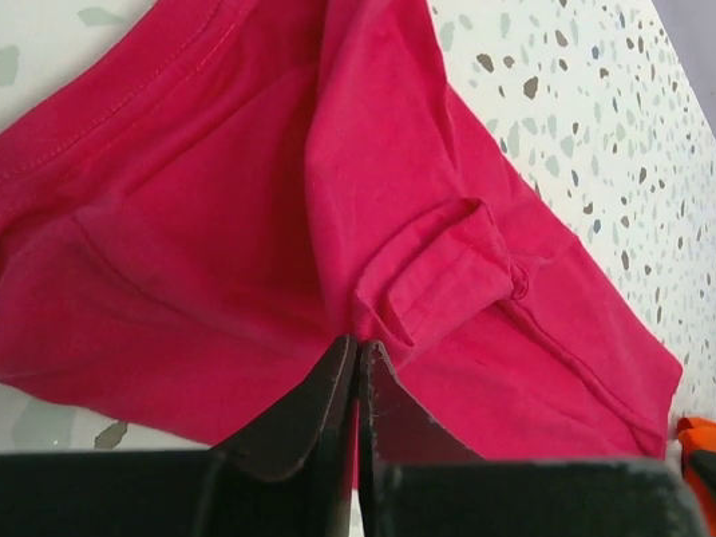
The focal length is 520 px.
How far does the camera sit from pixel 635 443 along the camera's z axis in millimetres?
488

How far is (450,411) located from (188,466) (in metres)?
0.287

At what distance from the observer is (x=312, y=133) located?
0.702ft

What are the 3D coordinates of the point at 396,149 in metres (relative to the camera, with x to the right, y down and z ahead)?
(0.019, -0.058, 0.253)

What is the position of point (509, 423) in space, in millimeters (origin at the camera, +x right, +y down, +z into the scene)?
(101, 103, 343)

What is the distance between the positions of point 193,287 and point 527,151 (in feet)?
0.910

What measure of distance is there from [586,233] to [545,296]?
0.110 meters

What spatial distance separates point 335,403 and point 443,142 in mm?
212

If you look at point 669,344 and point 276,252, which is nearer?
point 276,252

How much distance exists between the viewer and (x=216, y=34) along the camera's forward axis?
0.668 feet

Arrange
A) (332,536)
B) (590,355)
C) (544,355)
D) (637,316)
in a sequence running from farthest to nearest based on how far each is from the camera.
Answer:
(637,316) → (590,355) → (544,355) → (332,536)

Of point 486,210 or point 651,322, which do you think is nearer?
point 486,210

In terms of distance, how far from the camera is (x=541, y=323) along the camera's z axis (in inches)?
14.11

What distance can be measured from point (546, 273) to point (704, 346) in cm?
47.0

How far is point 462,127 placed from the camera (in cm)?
30.0

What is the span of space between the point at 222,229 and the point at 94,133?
0.055 meters

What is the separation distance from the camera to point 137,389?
0.189m

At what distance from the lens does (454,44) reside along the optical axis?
319mm

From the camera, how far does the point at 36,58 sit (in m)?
0.174

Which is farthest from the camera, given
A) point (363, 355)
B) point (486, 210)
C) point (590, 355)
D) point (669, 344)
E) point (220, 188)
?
point (669, 344)

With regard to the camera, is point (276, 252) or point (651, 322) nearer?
point (276, 252)

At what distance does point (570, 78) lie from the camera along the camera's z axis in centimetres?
42.1

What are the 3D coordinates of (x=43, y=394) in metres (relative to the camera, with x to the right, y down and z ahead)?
(-0.101, 0.040, 0.173)
